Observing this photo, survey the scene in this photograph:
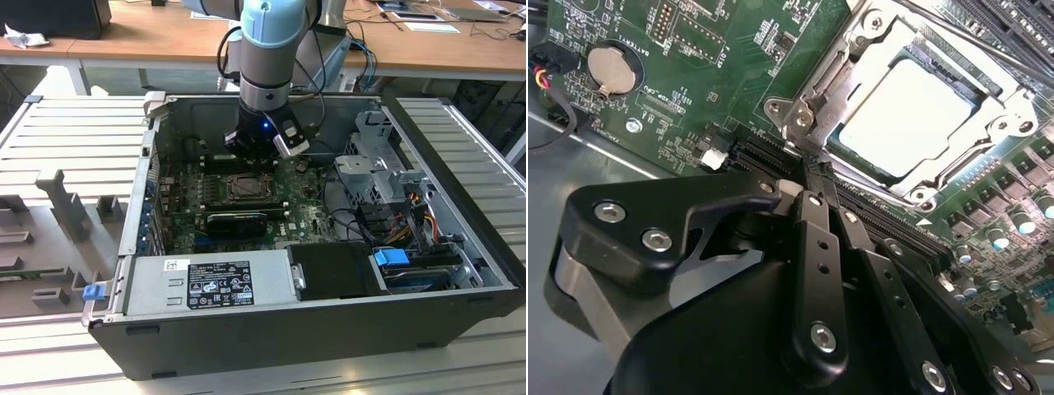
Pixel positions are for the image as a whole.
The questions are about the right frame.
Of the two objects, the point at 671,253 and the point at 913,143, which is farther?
the point at 913,143

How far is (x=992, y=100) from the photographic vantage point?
0.127 m

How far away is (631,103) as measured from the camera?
15.0cm

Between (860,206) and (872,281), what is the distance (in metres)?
0.085

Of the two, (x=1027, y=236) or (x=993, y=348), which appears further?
(x=1027, y=236)

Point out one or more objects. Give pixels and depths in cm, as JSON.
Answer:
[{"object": "coin battery", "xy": [611, 68], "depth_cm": 13.4}, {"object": "chip", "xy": [914, 115], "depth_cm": 13.3}, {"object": "green board", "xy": [693, 99], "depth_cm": 14.6}]

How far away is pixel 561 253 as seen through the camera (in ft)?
0.231

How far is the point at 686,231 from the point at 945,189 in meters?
0.135

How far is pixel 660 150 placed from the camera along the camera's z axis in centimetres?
16.5

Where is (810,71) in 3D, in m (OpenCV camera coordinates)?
(0.009, -0.051, 0.134)

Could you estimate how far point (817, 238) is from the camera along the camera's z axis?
94 mm

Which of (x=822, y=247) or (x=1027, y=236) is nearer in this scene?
(x=822, y=247)

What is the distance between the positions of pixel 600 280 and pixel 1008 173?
6.71 inches

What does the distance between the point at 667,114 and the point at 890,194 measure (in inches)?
4.54

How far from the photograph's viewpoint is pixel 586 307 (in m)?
0.070

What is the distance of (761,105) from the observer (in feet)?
0.476

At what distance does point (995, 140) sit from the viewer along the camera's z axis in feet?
0.457

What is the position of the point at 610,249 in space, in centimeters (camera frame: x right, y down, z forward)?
(-3.6, 1.1, 6.5)
